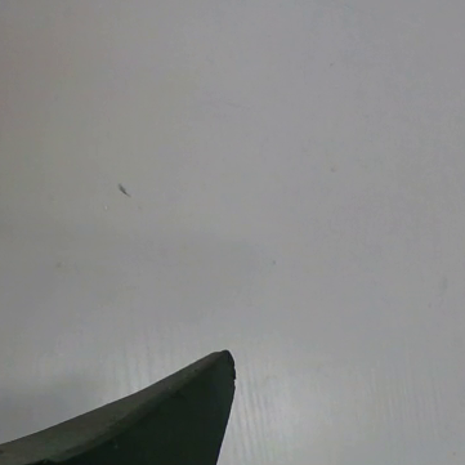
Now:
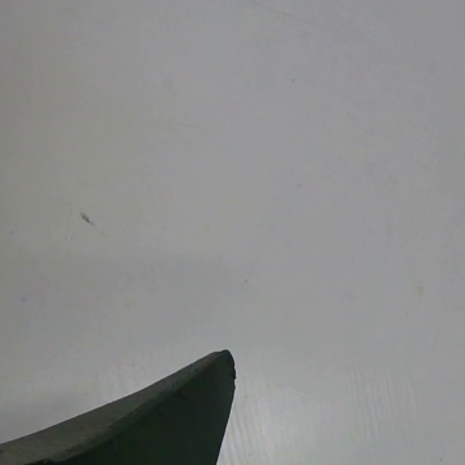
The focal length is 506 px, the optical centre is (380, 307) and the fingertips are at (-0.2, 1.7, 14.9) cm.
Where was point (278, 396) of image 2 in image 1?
[300, 378]
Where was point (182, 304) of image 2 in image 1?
[209, 283]
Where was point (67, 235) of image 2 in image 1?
[104, 205]
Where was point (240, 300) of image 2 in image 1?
[265, 284]
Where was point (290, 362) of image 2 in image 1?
[311, 348]
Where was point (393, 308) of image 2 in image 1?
[415, 301]
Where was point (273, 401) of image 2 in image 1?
[294, 382]
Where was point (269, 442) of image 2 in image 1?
[287, 423]
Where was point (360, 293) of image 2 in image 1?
[384, 283]
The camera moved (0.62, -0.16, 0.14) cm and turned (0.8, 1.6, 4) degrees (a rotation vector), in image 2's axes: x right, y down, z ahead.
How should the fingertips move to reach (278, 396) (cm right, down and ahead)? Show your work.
In image 1: (300, 378)
Lens distortion: small, but there's too little parallax to triangulate reliably
Depth ~ 30.0 cm
Right of the camera = (x - centre x) * depth / focal length = (278 - 380) * 30.0 / 506 = -6.0 cm
Down from the camera = (y - centre y) * depth / focal length = (396 - 307) * 30.0 / 506 = 5.3 cm
From the fingertips = (right, down, depth) - fingertips = (-6.0, 5.3, 30.0) - (-0.2, 1.7, 14.9) = (-5.8, 3.6, 15.1) cm
Between the fingers? no
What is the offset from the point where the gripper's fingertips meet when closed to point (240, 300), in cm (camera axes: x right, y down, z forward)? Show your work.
In image 1: (265, 284)
Lens distortion: small
Corrected for the turn = (265, 284) rotated by (-0.8, -1.6, -4) degrees = (249, 300)
Shift in x = 249 - 240 = 9 px, too small to triangulate
Depth ~ 29.9 cm
Right of the camera = (x - centre x) * depth / focal length = (240 - 380) * 29.9 / 506 = -8.3 cm
Down from the camera = (y - centre y) * depth / focal length = (300 - 307) * 29.9 / 506 = -0.4 cm
From the fingertips = (right, down, depth) - fingertips = (-8.3, -0.4, 29.9) - (-0.2, 1.7, 14.9) = (-8.1, -2.1, 15.0) cm
Between the fingers? no
